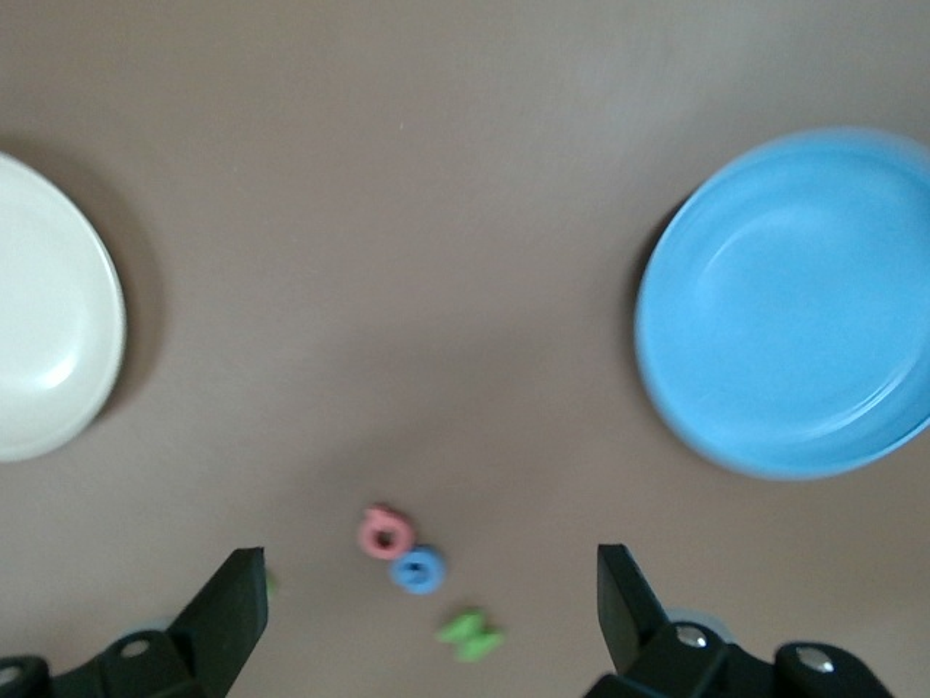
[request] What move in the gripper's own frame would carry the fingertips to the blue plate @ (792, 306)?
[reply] Right: 21.2 cm, up: 6.6 cm and forward: 18.7 cm
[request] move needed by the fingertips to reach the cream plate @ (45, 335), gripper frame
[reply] Left: 27.0 cm, up: 4.6 cm and forward: 21.8 cm
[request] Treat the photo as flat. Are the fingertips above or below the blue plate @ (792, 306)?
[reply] Below
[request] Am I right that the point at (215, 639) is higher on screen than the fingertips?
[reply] No
